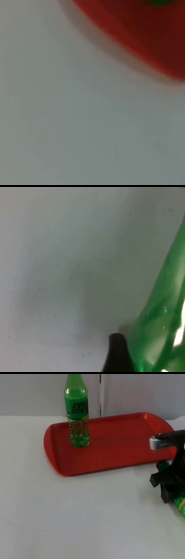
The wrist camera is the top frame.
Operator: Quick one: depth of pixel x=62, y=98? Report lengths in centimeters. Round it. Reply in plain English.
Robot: Seen from the camera, pixel x=62, y=98 lies at a depth of 55 centimeters.
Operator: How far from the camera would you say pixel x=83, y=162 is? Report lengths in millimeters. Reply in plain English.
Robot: Relative to the camera, pixel x=83, y=162 sits at a depth of 496 millimeters.
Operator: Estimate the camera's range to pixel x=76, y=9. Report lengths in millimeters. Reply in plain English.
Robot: From the viewpoint of this photo, pixel x=76, y=9 is 656 millimeters away.
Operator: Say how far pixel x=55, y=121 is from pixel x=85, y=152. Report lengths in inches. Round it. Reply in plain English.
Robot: Measured in 3D, the distance from pixel x=55, y=121 to pixel x=85, y=152 is 2 inches.
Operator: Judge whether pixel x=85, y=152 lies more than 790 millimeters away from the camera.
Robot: nope
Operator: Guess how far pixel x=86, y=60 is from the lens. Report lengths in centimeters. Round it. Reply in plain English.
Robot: From the lens, pixel x=86, y=60 is about 59 centimeters away.
